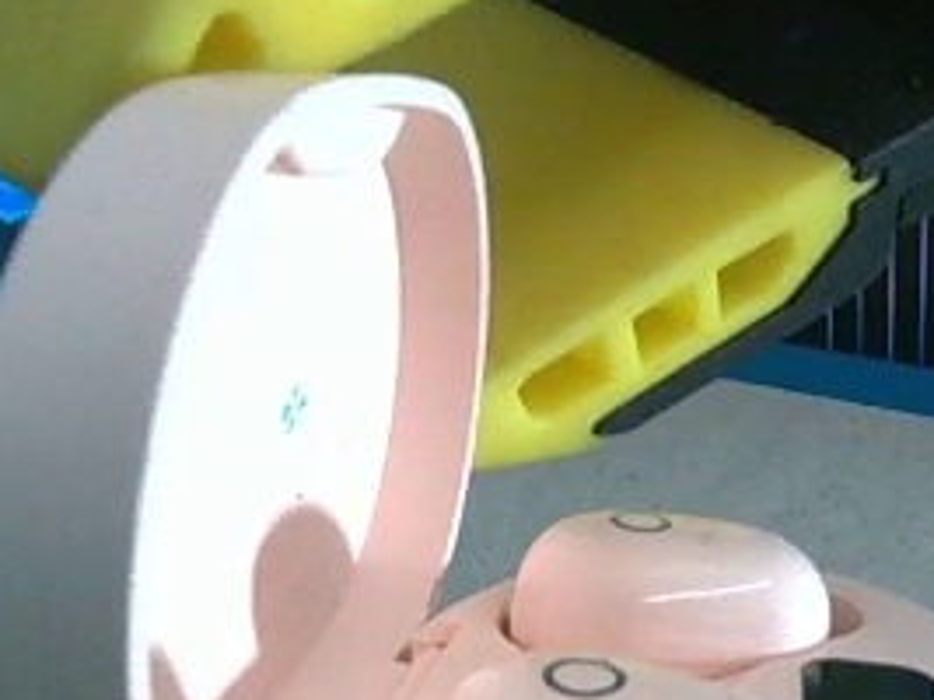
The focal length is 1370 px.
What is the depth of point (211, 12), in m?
0.071
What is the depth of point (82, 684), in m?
0.049
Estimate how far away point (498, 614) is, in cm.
8.7
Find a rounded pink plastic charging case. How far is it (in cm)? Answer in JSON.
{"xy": [218, 435], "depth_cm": 7.1}
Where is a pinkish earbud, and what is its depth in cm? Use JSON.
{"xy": [708, 596], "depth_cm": 8.4}
